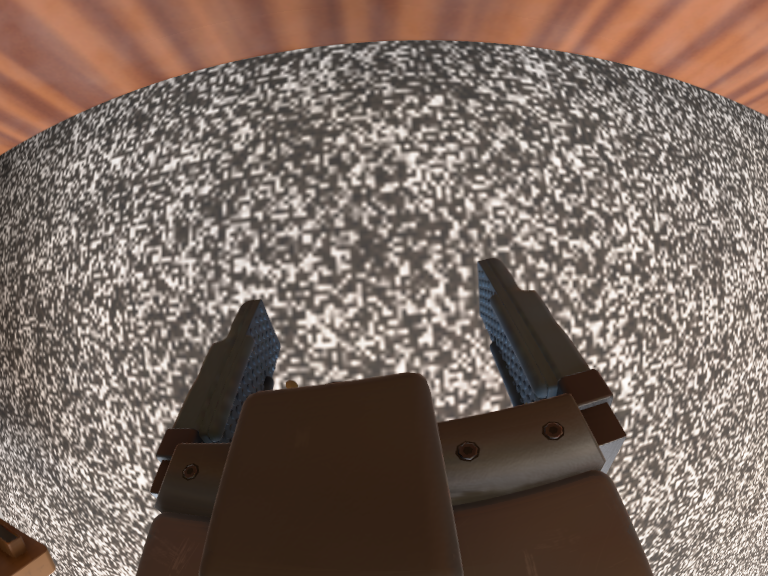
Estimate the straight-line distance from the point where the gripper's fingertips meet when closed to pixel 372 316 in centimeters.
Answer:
15.4

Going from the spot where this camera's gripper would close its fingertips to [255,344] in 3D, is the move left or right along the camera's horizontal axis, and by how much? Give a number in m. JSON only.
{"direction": "left", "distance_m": 0.047}

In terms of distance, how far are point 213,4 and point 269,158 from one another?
203mm

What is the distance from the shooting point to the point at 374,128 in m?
0.318

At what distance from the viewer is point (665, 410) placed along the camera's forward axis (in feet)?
0.997

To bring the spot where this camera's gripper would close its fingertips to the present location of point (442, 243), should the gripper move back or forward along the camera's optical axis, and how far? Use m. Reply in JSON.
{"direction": "forward", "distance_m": 0.155}

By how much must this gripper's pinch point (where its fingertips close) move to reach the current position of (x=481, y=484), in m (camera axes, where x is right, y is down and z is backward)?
(0.022, 0.027, 0.102)

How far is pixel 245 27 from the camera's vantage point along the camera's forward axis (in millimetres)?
138

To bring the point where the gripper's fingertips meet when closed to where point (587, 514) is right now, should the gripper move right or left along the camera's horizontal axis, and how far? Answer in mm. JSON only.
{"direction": "right", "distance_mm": 39}

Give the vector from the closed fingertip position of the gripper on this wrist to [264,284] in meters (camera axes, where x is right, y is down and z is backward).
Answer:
(-0.103, -0.011, -0.155)

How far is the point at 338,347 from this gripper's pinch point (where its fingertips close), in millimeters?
162

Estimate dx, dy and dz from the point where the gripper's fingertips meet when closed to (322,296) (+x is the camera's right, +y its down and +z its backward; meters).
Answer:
(-0.049, -0.001, -0.154)

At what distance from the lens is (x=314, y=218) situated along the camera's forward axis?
315mm

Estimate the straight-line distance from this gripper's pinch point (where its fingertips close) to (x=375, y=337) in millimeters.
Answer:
156

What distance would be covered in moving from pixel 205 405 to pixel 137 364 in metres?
0.298

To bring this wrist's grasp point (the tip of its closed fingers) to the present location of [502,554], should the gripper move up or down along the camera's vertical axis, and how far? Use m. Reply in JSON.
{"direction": "down", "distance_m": 0.034}

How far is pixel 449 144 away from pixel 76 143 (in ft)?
1.534

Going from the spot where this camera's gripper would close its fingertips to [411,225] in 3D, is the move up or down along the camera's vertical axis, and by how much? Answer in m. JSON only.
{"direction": "up", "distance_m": 0.063}

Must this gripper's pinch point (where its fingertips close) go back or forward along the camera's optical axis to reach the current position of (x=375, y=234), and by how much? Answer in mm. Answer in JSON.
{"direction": "forward", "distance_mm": 156}

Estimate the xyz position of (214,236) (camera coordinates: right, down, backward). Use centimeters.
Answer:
(-16.2, -4.9, -31.5)
